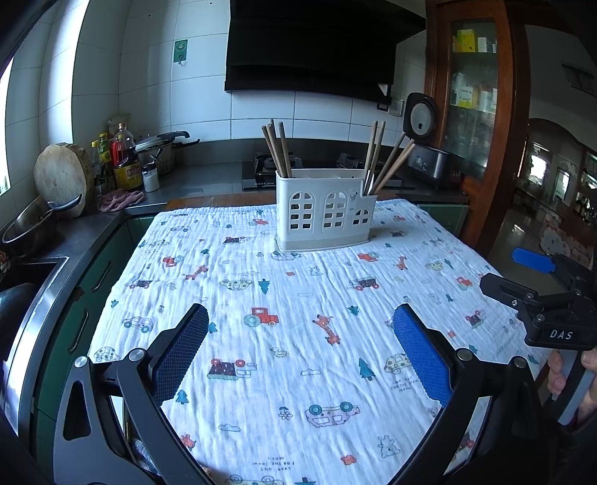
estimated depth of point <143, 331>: 24 cm
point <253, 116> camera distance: 105 cm
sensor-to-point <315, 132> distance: 116 cm
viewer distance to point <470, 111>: 89 cm
